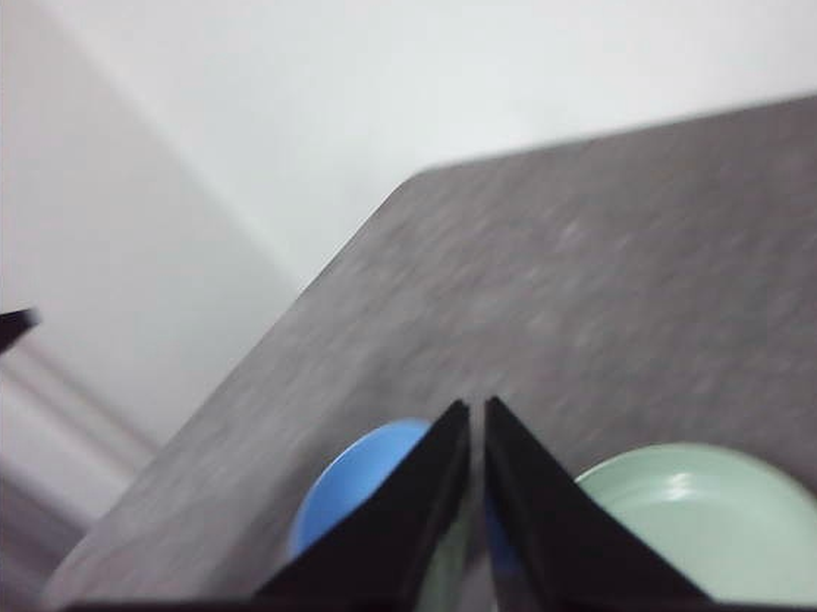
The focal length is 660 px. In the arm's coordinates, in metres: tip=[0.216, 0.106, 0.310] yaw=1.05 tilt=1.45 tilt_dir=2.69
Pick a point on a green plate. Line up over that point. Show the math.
Green plate: at (728, 530)
Spot straight below the gripper: below the picture
Error right in the picture ~ 0.008 m
Error up in the picture ~ 0.166 m
Picture right, in the arm's axes = (cos(yaw), sin(yaw)) = (cos(1.05), sin(1.05)) = (0.498, 0.867)
Picture up, in the arm's axes = (-sin(yaw), cos(yaw)) = (-0.867, 0.498)
Move = error right * picture right + error up * picture up = 0.008 * (0.498, 0.867) + 0.166 * (-0.867, 0.498) = (-0.140, 0.090) m
New position = tip + move = (0.216, 0.106) + (-0.140, 0.090) = (0.076, 0.196) m
Distance to move = sqrt((-0.140)**2 + 0.090**2) = 0.166 m
Lined up before moving (within 0.02 m)? 0.166 >= 0.02, so no
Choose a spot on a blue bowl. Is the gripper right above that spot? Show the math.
Blue bowl: at (345, 493)
Spot straight below the gripper: below the picture
Error right in the picture ~ -0.255 m
Error up in the picture ~ 0.280 m
Picture right, in the arm's axes = (cos(yaw), sin(yaw)) = (cos(1.05), sin(1.05)) = (0.498, 0.867)
Picture up, in the arm's axes = (-sin(yaw), cos(yaw)) = (-0.867, 0.498)
Move = error right * picture right + error up * picture up = -0.255 * (0.498, 0.867) + 0.280 * (-0.867, 0.498) = (-0.370, -0.082) m
New position = tip + move = (0.216, 0.106) + (-0.370, -0.082) = (-0.154, 0.024) m
Distance to move = sqrt((-0.370)**2 + (-0.082)**2) = 0.379 m
Lined up (within 0.02 m)? 0.379 >= 0.02, so no
